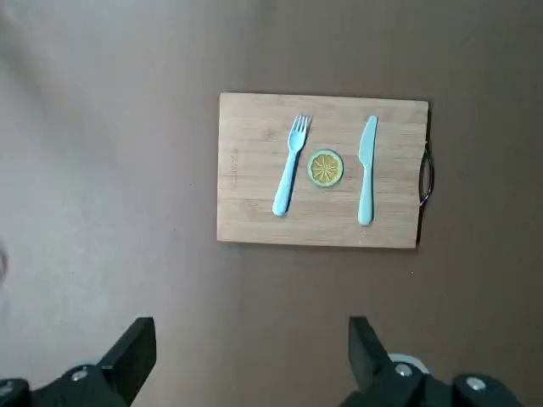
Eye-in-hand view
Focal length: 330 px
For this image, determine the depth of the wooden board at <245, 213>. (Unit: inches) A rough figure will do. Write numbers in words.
twenty-two inches

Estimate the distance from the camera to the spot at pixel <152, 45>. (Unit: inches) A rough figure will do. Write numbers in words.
twenty-one inches

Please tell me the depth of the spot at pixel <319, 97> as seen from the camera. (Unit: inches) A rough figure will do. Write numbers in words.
twenty-one inches

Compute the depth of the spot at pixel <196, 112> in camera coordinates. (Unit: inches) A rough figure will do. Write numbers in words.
twenty-one inches

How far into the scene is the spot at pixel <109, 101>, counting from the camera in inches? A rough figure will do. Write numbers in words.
twenty-one inches

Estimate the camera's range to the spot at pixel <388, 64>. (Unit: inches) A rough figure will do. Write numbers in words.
twenty-one inches

